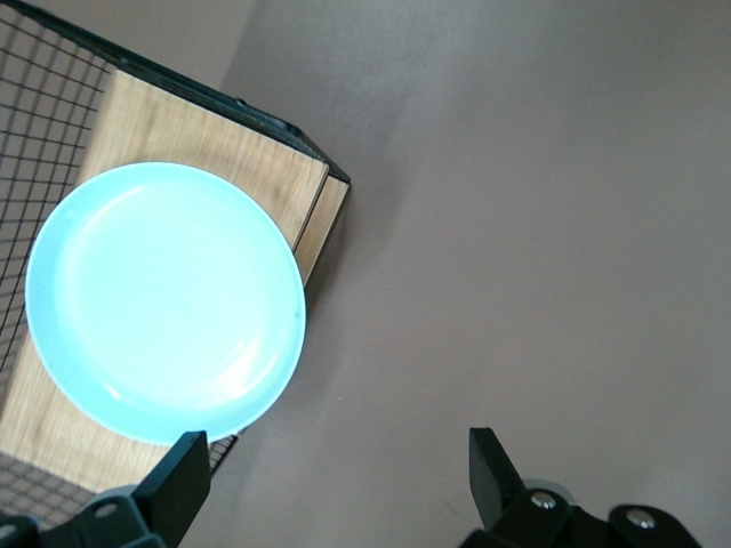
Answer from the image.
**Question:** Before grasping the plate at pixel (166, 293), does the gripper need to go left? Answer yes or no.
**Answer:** Yes

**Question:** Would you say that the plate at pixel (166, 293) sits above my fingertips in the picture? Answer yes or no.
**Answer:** Yes.

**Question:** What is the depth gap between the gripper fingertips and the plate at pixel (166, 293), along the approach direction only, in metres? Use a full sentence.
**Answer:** To be level with the plate at pixel (166, 293), the gripper must still advance 0.134 m.

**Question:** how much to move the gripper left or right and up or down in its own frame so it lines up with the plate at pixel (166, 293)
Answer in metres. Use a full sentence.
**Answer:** In the end effector's frame, pointing the fingers straight at the plate at pixel (166, 293) calls for a shift of 0.122 m left and 0.033 m up.

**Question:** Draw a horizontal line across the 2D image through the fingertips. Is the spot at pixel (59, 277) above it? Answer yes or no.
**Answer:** Yes.

